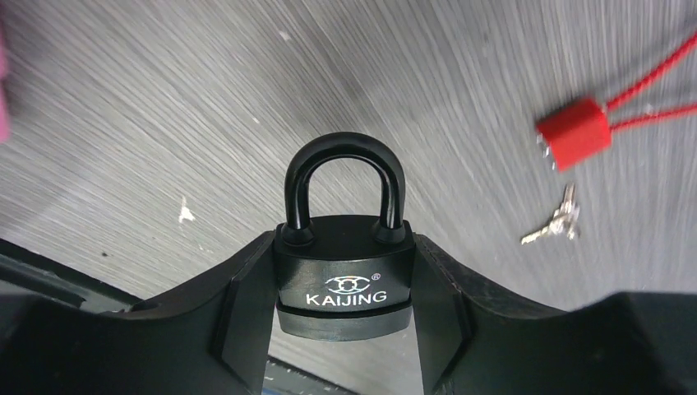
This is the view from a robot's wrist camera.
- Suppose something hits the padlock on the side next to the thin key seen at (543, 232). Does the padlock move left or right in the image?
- left
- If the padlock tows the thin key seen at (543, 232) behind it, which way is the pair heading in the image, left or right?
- left
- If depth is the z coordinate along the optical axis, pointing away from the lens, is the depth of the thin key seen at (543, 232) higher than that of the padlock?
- yes
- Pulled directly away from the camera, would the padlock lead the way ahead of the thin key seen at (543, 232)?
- no
